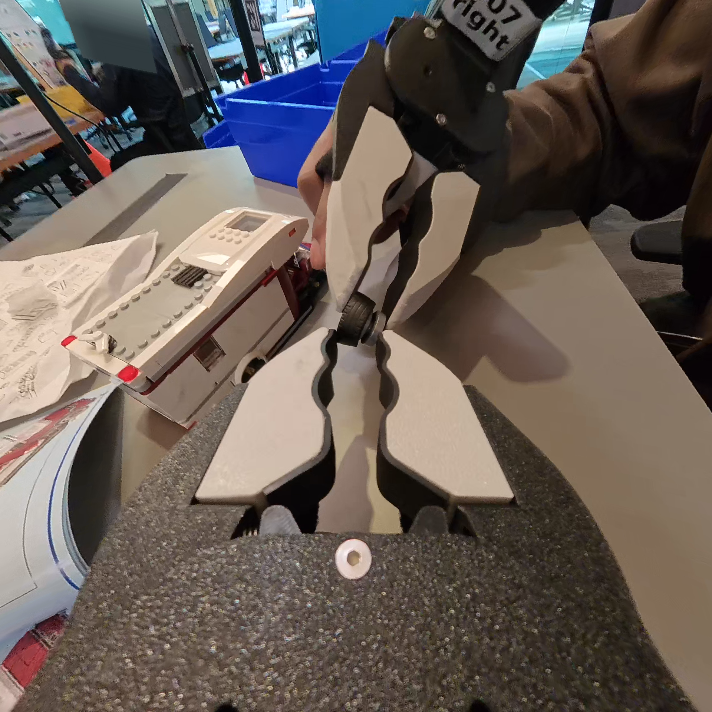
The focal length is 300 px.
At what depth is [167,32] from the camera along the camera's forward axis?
1.296m

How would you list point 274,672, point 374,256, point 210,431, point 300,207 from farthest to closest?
1. point 300,207
2. point 374,256
3. point 210,431
4. point 274,672

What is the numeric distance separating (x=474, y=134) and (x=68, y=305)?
1.256ft

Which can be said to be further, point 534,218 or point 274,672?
point 534,218

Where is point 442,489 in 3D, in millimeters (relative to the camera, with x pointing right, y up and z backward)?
(19, -29, -64)

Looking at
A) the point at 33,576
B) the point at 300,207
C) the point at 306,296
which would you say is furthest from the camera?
the point at 300,207

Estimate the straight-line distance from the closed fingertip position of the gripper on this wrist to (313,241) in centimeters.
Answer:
6.0

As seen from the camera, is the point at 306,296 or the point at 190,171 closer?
the point at 306,296

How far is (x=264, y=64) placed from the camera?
3554 millimetres

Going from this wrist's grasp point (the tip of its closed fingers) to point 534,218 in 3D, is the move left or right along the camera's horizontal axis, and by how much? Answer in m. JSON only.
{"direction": "right", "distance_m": 0.190}

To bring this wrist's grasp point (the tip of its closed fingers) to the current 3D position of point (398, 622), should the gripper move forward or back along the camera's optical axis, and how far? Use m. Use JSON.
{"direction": "back", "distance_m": 0.101}

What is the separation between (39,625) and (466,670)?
21.4 cm

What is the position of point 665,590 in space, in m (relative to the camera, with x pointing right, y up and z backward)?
(0.134, -0.102, -0.130)

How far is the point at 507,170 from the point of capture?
0.263m

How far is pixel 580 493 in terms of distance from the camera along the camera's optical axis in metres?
0.157

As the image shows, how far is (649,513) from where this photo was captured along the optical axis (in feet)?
0.484

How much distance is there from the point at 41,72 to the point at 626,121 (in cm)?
300.2

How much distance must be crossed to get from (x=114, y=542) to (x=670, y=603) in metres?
0.205

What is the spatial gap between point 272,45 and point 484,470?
19.193 feet

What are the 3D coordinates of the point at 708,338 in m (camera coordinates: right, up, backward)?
(0.244, 0.012, -0.207)

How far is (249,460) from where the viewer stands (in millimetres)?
71

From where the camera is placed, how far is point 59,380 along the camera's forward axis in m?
0.226

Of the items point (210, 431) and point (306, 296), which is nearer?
point (210, 431)

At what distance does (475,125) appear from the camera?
15.2cm

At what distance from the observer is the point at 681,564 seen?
0.134 metres

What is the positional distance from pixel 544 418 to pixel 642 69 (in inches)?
11.41

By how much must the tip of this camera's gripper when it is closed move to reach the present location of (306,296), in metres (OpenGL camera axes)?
(-0.044, 0.043, -0.123)
